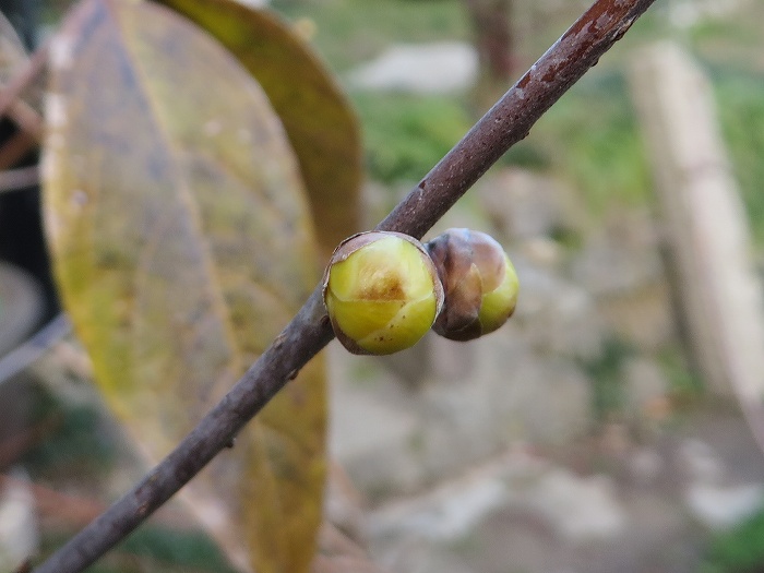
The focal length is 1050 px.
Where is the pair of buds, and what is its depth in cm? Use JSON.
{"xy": [417, 288], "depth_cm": 5.9}
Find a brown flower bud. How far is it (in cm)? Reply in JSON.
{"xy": [473, 284], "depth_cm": 6.0}
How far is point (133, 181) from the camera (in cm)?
6.8
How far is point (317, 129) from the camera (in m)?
0.074
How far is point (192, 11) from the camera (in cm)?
7.2
